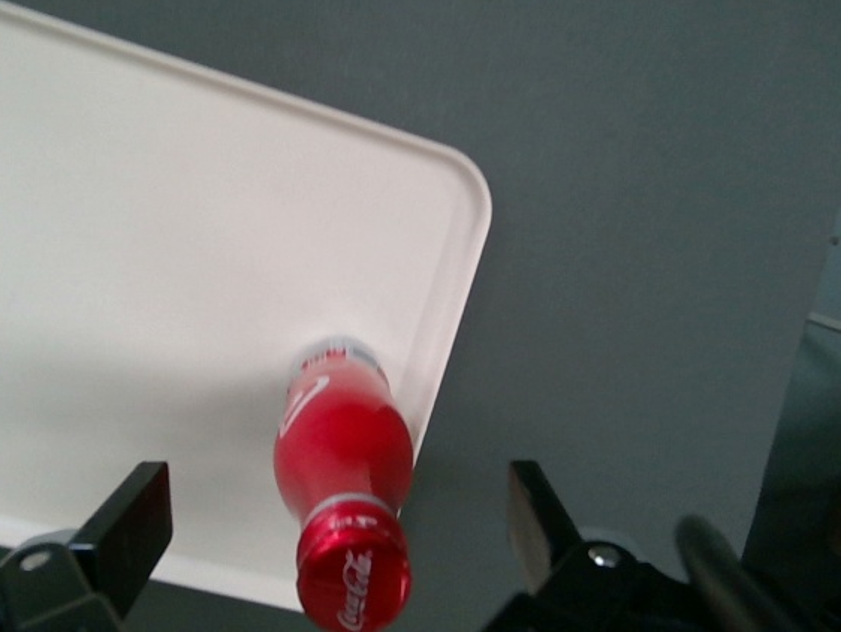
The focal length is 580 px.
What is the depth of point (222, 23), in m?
0.29
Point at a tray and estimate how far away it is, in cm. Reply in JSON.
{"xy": [127, 226], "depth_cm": 29.5}
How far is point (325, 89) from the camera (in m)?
0.30
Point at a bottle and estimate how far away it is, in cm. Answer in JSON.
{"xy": [343, 444], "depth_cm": 20.0}
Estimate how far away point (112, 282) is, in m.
0.30
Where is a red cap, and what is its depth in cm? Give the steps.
Location: (353, 556)
Edge pixels: (298, 565), (407, 565)
Span in the image = 407 − 298 = 109 px
Actual span ≈ 2.9 cm
Depth = focal length × actual span / span in the image = 580 × 2.9 / 109 = 15.4 cm
